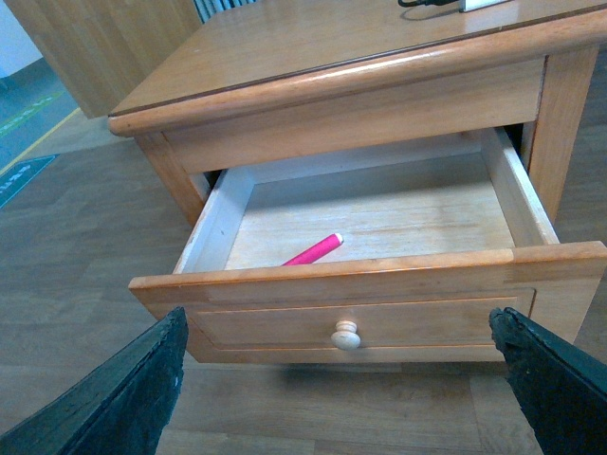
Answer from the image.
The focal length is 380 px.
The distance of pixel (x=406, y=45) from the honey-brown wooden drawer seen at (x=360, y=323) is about 0.244 meters.
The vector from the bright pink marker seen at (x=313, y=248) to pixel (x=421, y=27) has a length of 0.254 meters.
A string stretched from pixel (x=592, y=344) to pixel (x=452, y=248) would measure 0.370 meters.
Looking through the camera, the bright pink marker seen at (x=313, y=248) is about 0.449 meters away.
